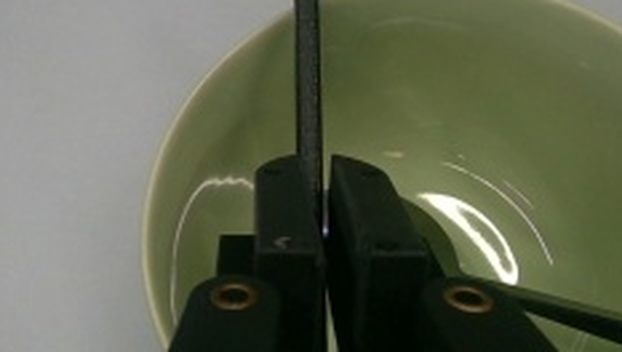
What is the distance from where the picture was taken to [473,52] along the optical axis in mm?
159

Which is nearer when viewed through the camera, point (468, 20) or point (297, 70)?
point (297, 70)

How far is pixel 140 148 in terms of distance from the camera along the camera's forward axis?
0.702 ft

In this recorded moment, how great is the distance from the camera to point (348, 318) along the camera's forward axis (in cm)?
8.0

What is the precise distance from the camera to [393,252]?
0.245ft

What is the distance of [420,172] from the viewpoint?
18.1 centimetres

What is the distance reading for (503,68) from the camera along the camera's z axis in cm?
15.8

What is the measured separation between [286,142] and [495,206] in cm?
6.4

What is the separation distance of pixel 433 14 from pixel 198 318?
0.378ft

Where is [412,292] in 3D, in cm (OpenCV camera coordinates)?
(1.3, 1.5, 7.5)

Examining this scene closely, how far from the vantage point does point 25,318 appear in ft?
0.61

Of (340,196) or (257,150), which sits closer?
(340,196)

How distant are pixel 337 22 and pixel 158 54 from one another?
0.11 meters

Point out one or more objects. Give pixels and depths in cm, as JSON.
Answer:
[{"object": "green bowl", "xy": [548, 92], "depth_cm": 15.4}, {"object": "thin black stick", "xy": [305, 1], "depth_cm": 12.5}]

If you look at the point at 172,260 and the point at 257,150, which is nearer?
the point at 172,260

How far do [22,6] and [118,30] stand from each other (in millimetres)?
54

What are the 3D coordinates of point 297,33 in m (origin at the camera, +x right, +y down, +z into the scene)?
(-0.003, -0.030, 0.122)

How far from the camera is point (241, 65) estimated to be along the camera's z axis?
14.5 centimetres
